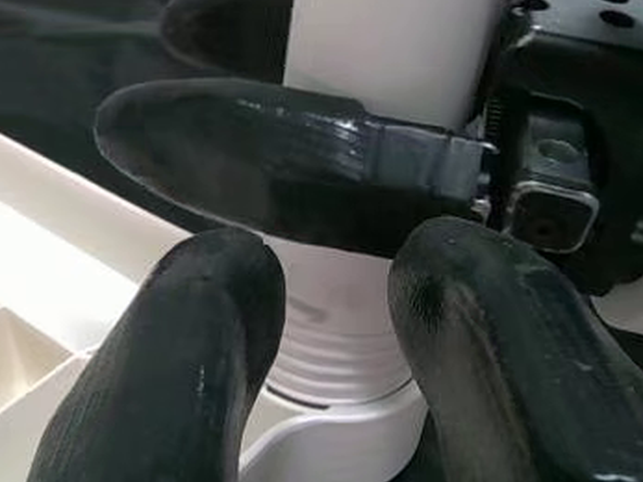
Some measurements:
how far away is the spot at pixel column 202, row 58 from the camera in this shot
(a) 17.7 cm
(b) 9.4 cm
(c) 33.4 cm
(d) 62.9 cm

a

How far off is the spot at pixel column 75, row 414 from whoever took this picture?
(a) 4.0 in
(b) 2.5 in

b

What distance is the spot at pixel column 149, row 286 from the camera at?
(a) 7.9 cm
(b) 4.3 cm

a

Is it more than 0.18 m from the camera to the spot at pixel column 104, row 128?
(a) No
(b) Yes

a

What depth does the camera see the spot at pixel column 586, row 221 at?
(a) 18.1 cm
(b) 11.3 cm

b

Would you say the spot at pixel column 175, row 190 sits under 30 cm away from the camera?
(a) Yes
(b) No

a

